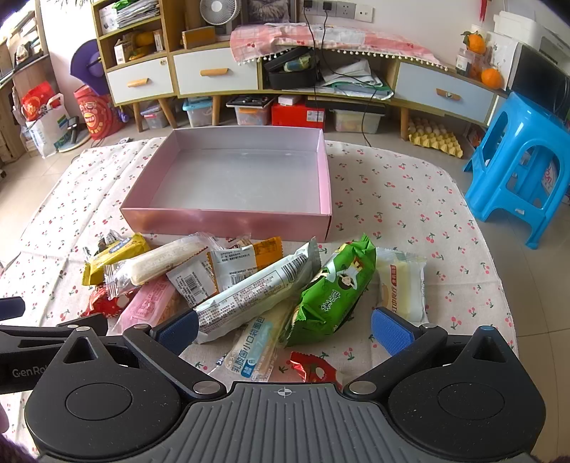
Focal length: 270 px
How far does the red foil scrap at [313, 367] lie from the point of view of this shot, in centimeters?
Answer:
The camera is 19.5 cm from the red foil scrap at [313, 367].
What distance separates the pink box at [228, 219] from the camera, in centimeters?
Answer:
28.4 cm.
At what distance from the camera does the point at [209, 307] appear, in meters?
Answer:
0.208 m from the camera.
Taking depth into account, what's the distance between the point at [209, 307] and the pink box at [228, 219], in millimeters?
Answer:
roughly 110 mm
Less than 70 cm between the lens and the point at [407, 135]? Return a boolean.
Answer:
False
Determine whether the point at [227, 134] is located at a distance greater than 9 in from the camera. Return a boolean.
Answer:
True
